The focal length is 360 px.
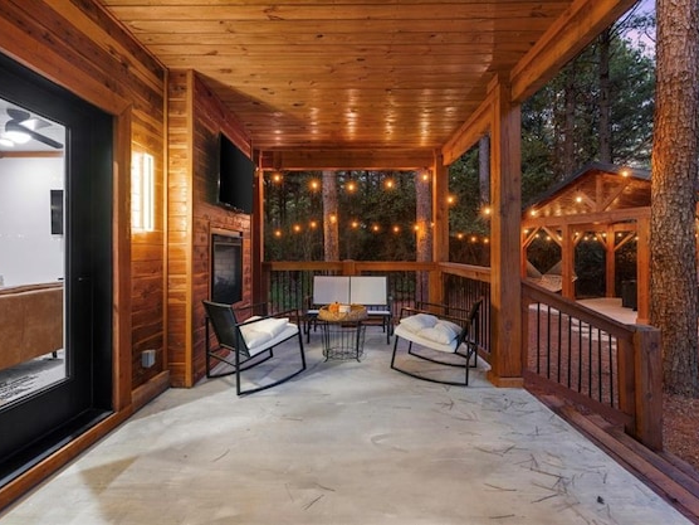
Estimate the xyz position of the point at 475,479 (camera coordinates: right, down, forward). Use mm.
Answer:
(669, 1144, 1891)

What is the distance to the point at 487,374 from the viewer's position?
349 cm

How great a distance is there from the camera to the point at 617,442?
89.5 inches

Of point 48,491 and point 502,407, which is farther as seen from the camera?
point 502,407

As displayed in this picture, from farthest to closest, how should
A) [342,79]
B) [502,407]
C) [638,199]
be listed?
[638,199], [342,79], [502,407]

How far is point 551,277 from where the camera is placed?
9.93 meters

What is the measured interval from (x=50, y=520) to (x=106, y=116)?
7.94ft

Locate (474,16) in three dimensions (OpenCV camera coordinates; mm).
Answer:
(868, -1699, 2480)

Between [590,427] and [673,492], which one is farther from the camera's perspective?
[590,427]

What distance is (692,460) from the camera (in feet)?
9.23

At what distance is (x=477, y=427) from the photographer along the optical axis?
246cm

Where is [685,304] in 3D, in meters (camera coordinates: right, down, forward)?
(3.70, 0.46, 3.92)

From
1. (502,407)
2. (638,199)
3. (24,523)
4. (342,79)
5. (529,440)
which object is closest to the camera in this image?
(24,523)

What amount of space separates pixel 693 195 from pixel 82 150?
579 centimetres

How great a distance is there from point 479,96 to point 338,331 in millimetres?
3542

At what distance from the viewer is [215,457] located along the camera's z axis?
2.09 metres

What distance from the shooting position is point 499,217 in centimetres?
333

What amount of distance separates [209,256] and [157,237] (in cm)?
60

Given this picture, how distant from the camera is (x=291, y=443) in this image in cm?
224

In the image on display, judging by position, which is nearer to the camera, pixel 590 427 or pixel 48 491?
pixel 48 491

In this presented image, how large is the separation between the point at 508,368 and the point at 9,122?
13.8 ft

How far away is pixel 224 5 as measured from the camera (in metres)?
2.37

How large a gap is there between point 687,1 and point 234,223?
560 centimetres
